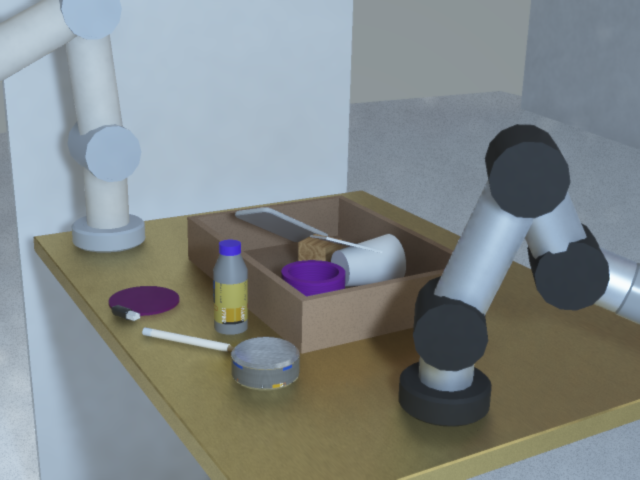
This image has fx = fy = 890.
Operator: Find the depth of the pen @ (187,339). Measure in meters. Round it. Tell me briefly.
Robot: Roughly 1.2 m.
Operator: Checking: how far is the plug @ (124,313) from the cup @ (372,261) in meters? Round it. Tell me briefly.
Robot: Approximately 0.4 m.
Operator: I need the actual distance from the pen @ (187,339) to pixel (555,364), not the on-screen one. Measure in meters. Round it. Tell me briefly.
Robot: Around 0.5 m, point to point.
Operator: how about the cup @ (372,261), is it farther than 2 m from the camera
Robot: no
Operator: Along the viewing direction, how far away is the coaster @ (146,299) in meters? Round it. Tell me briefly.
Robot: Depth: 1.3 m.
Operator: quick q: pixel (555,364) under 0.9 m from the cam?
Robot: no
